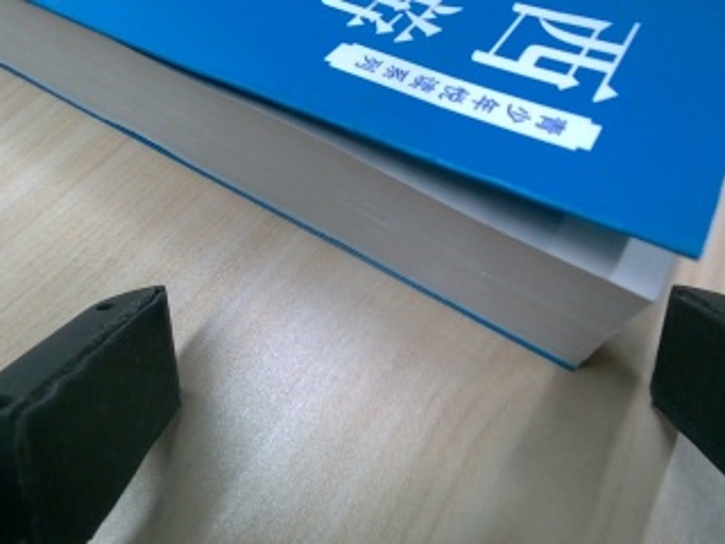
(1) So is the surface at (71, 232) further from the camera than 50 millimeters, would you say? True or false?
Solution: True
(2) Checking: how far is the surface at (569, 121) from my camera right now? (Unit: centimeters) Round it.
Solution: 8 centimeters or so.
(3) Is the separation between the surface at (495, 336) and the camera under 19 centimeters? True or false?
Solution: True
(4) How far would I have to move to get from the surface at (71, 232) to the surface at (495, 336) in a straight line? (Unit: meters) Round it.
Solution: Around 0.10 meters, point to point.
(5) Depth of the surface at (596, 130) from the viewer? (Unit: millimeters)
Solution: Depth: 76 millimeters.
